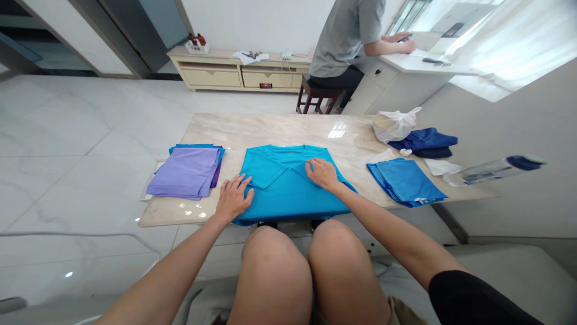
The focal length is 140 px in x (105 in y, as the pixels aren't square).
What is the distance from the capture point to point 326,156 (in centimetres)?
62.0

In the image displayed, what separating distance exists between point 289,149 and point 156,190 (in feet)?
1.65

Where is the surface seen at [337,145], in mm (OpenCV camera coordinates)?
(251, -112, 687)

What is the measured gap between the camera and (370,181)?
1.841 feet

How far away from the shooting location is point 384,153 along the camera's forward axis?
679 mm

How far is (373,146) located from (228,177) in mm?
695

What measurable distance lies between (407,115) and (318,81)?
2.795 ft

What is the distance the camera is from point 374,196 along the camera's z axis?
51.6 cm

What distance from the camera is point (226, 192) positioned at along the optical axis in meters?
0.45

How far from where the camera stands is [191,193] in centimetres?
45.2

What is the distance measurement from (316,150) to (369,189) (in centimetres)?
28.8

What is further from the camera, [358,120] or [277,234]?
[358,120]

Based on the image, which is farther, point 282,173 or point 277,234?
point 282,173

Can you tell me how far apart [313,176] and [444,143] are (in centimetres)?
70.4

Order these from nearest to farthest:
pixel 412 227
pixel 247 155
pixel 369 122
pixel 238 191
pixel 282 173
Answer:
pixel 412 227 < pixel 238 191 < pixel 282 173 < pixel 247 155 < pixel 369 122

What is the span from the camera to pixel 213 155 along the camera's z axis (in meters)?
0.52

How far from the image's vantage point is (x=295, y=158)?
58.8cm

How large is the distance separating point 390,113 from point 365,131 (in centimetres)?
16.4

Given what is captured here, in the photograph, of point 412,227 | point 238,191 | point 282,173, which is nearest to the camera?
point 412,227

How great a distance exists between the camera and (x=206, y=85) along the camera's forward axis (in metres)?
1.68

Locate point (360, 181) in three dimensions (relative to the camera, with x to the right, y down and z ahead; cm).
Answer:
(30.0, 9.8, 56.2)

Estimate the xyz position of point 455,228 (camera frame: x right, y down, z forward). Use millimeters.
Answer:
(1102, 564, 911)

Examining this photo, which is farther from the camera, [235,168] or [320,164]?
[235,168]
